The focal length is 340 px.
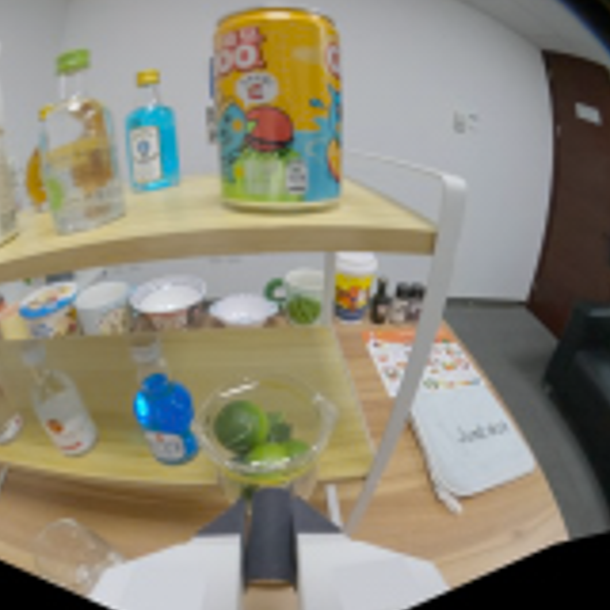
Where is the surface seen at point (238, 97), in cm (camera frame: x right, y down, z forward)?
(-2.2, -8.2, 10.9)

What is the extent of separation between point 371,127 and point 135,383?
194.4 cm

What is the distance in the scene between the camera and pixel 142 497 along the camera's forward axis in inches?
12.40

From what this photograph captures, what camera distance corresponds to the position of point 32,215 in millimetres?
196

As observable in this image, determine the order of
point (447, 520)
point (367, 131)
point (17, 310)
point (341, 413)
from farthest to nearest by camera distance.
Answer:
1. point (367, 131)
2. point (17, 310)
3. point (447, 520)
4. point (341, 413)

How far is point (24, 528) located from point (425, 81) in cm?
247.2

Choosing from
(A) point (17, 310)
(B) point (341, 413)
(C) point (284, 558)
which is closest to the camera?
(C) point (284, 558)

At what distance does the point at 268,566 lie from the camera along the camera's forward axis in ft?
0.262

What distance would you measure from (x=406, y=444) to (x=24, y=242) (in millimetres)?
471

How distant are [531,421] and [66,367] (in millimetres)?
1883

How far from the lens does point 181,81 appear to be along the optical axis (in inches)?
57.22

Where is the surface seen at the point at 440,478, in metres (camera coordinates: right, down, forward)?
(0.175, 0.206, 0.347)

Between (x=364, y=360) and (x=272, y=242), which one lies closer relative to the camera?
(x=272, y=242)

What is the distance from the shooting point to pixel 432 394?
481mm

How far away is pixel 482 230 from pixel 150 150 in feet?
8.100

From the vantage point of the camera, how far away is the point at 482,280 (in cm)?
236.1

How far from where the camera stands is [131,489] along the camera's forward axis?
0.321 metres

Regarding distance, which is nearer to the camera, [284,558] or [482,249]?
[284,558]

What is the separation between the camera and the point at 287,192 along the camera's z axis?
0.127 meters

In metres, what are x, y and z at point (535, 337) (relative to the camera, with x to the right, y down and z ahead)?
(1.791, 0.183, 2.086)

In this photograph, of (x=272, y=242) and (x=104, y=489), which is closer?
(x=272, y=242)

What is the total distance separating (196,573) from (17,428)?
266 mm

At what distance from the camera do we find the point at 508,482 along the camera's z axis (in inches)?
13.88
